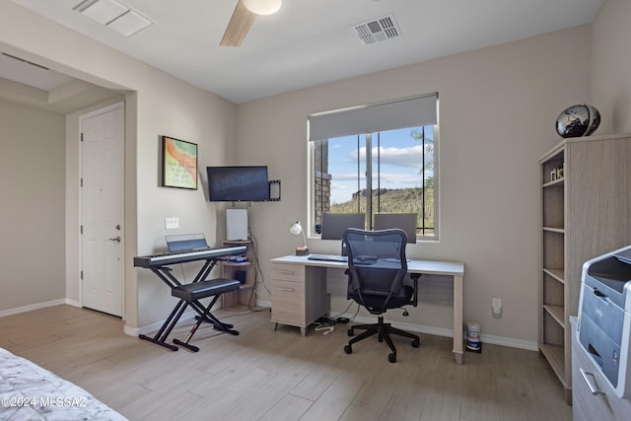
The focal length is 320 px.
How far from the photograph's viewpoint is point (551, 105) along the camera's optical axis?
2.67m

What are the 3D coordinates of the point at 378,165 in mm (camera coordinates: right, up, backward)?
(699, 506, -3529)

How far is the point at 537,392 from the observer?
2.07 meters

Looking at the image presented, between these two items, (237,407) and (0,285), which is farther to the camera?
(0,285)

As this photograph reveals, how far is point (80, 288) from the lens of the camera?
404 centimetres

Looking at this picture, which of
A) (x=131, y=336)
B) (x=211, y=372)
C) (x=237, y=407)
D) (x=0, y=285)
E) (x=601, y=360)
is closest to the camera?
(x=601, y=360)

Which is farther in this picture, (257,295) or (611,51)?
(257,295)

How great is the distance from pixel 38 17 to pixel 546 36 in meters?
4.06

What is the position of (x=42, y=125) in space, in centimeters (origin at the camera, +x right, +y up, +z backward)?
(-348, 108, -404)

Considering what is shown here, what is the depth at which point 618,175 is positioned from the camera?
5.95ft

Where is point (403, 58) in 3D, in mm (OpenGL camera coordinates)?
(868, 1494, -3111)

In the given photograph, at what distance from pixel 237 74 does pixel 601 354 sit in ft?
11.9

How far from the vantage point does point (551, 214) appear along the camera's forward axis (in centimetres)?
258

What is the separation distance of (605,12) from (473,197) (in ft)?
5.22

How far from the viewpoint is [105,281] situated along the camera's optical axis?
3791mm

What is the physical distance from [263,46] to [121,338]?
306 centimetres

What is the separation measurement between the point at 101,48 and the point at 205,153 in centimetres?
142

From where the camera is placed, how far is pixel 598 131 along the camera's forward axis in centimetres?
237

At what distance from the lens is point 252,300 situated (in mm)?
4055

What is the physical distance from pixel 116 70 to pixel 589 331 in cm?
382

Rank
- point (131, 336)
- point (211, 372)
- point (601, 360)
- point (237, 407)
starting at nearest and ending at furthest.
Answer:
point (601, 360)
point (237, 407)
point (211, 372)
point (131, 336)

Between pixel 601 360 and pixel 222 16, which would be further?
pixel 222 16

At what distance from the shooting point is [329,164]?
3.85 meters
